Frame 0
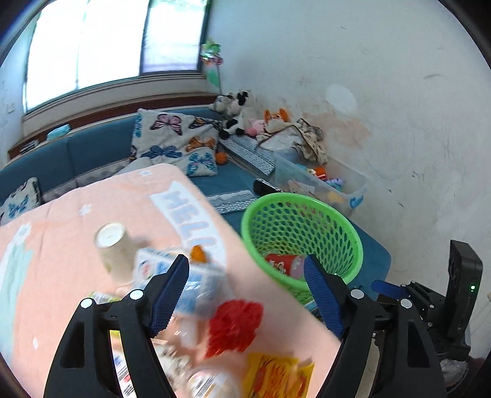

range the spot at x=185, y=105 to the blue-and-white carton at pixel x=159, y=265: 156.1 cm
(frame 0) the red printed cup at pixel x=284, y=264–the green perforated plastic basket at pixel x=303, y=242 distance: 8.9 cm
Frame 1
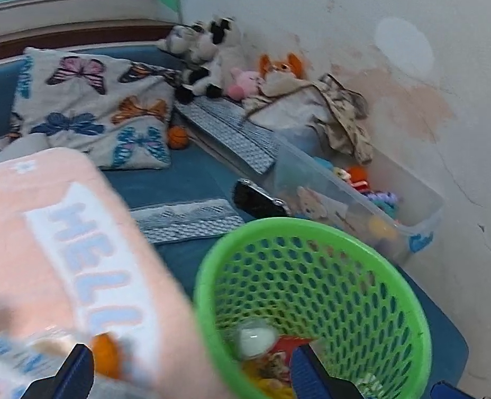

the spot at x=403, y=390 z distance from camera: 26.2 cm
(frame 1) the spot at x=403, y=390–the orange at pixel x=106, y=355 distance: 28.4 cm
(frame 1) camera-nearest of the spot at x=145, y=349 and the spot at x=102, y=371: The spot at x=102, y=371
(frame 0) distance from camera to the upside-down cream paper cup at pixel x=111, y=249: 20.1 cm
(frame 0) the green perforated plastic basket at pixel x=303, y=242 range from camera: 53.0 cm
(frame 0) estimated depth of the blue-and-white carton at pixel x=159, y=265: 18.8 cm
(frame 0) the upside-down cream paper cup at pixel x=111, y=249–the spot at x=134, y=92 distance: 184.1 cm
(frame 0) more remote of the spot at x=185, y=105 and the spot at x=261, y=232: The spot at x=185, y=105
